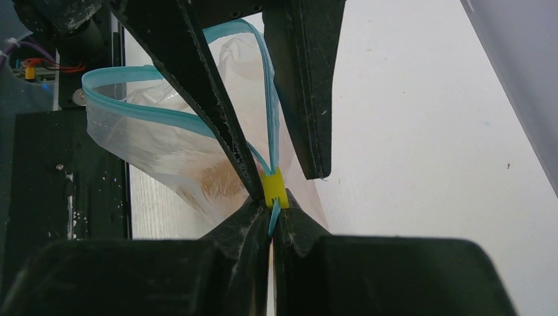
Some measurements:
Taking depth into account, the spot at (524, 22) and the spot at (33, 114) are 0.866 meters apart.
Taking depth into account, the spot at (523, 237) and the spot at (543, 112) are 0.253 meters apart.
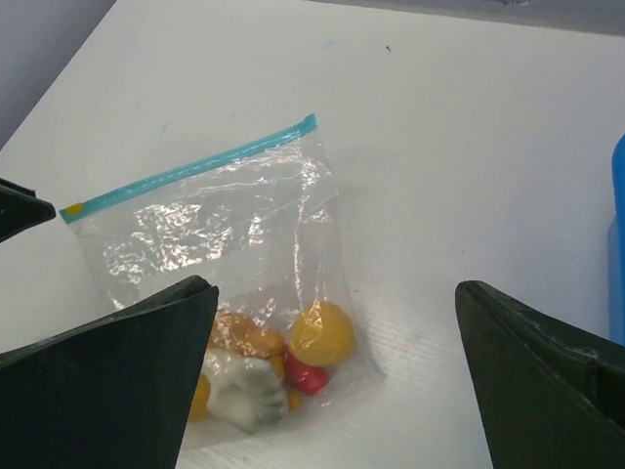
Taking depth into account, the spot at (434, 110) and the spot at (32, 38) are 0.662 meters apart.
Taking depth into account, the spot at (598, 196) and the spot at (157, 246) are 0.445 meters apart.
